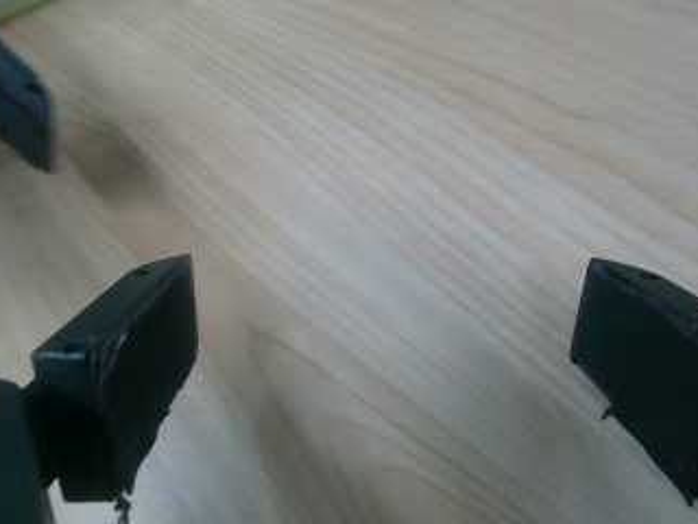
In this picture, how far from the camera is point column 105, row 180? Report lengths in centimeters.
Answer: ~16cm
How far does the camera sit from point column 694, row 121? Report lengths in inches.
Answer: ~6in
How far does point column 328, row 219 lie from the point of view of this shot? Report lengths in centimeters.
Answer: ~15cm
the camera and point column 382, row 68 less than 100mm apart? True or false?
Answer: false
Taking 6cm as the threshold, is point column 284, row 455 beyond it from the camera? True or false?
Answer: true
